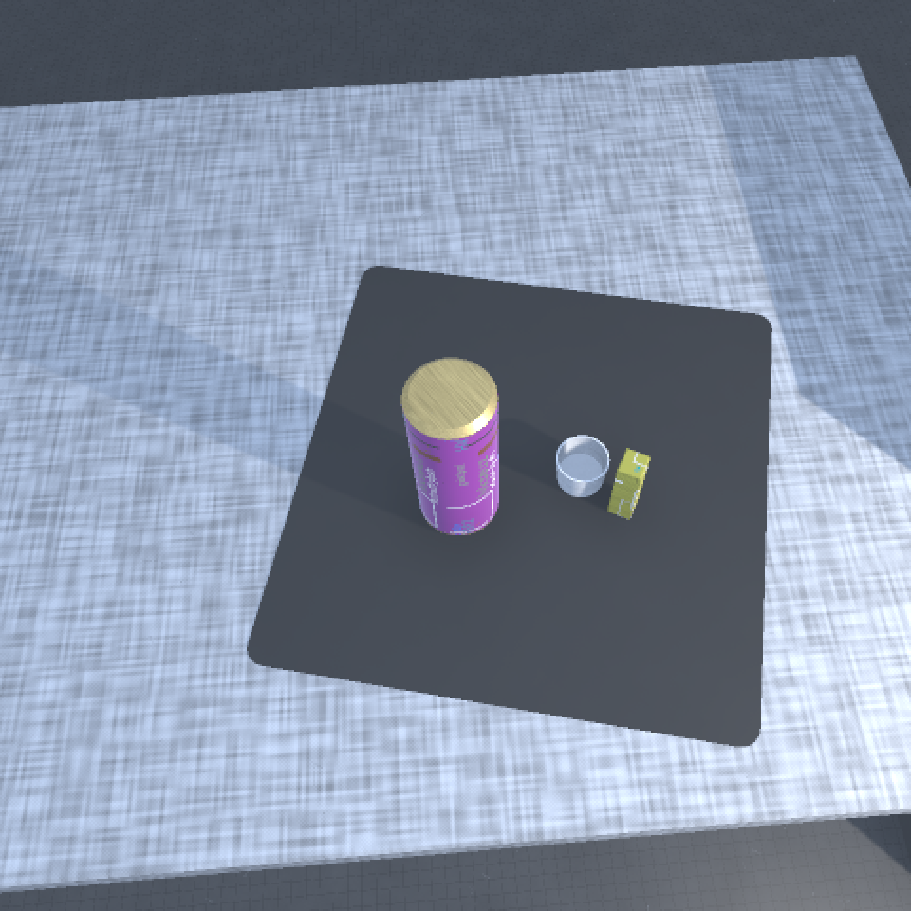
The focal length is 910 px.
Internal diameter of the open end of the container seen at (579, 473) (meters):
0.033
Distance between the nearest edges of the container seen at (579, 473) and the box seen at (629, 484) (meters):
0.009
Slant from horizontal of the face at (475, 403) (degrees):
1
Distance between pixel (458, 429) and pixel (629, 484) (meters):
0.134
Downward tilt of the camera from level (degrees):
61
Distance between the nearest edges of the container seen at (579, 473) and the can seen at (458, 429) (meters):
0.040
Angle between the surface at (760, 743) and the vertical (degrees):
88
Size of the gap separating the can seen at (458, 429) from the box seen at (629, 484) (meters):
0.073
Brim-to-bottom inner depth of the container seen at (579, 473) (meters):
0.020
